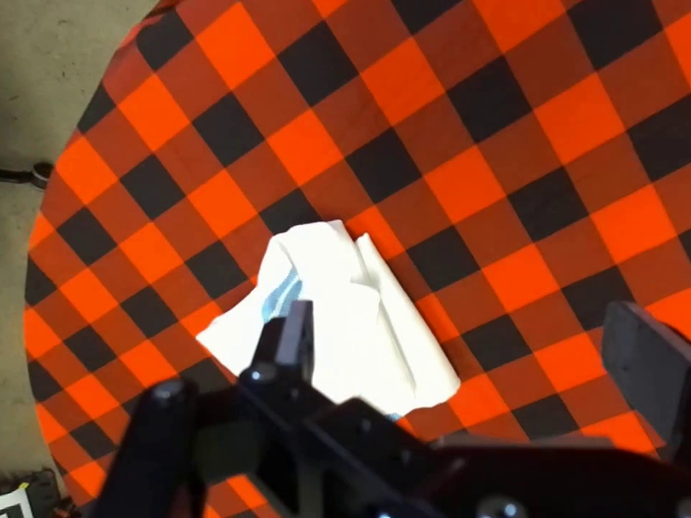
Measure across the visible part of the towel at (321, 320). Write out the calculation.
Actual span ≈ 17.5 cm
Edge pixels: (258, 272), (434, 405)
Apparent span = √((434 − 258)² + (405 − 272)²) = 221 px
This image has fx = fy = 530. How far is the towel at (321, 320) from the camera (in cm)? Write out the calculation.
Distance from the camera = focal length × actual span ÷ apparent span = 530 × 17.5 ÷ 221 = 42.0 cm
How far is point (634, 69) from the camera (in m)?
0.322
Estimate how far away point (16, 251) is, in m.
1.488
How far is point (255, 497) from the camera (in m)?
0.538
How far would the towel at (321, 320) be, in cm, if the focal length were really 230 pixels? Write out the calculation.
Distance from the camera = focal length × actual span ÷ apparent span = 230 × 17.5 ÷ 221 = 18.2 cm
